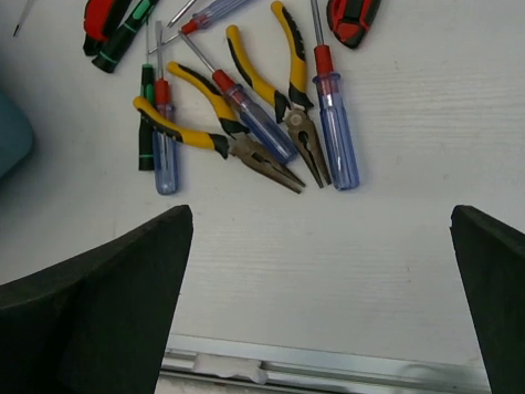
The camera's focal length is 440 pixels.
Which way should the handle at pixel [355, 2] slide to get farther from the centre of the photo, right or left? Right
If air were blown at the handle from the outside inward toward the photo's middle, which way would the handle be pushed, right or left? Left
